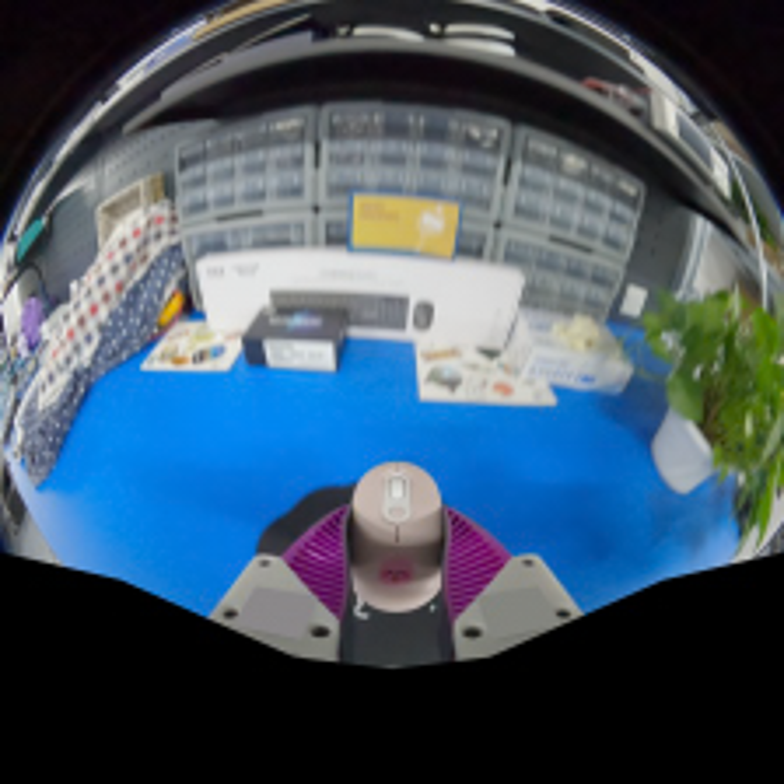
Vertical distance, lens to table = 282 mm
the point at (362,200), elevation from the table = 227 mm
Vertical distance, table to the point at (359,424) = 0 mm
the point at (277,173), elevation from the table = 274 mm
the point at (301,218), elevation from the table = 188 mm
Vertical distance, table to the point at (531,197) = 266 mm
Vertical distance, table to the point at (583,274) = 154 mm
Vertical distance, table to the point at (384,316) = 44 mm
